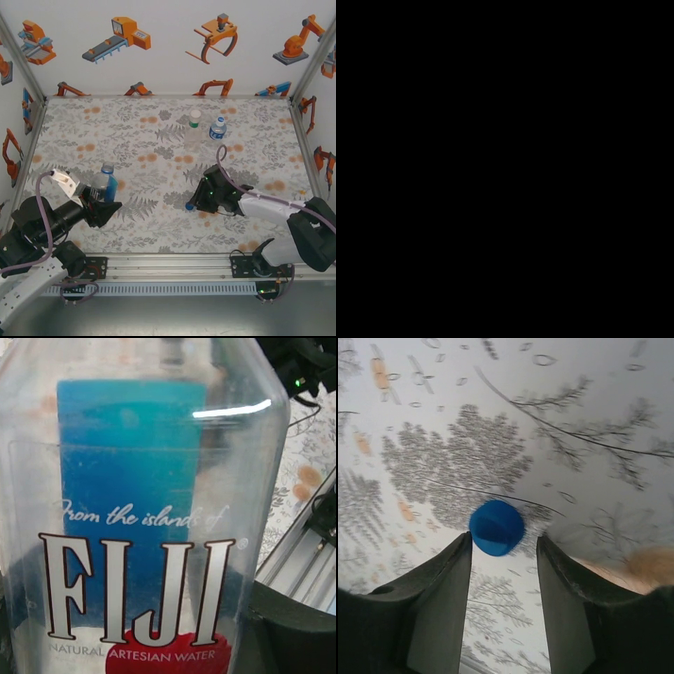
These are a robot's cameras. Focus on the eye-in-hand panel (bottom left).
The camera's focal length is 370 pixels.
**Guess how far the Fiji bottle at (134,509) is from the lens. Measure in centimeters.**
5.8 centimeters

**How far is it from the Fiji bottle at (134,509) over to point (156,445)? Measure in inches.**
0.4 inches

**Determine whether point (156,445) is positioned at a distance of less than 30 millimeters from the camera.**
nope

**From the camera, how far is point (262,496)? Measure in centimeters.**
6.7 centimeters

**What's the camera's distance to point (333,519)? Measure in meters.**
0.553 meters

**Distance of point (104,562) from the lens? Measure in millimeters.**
61 millimeters

